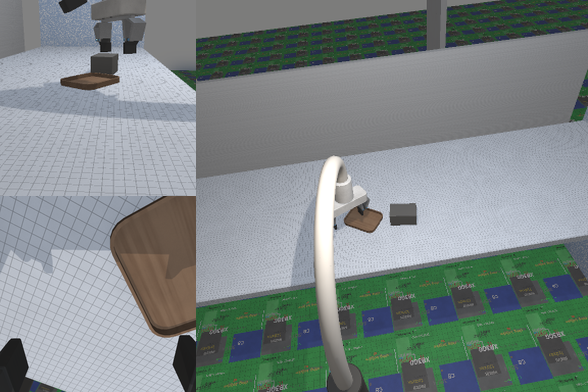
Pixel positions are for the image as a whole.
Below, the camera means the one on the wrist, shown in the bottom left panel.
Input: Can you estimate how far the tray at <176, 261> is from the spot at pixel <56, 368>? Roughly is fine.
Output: 19 centimeters
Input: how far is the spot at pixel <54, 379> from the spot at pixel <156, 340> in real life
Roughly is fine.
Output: 15 centimeters
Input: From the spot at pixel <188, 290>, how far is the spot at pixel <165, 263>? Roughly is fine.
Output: 4 centimeters
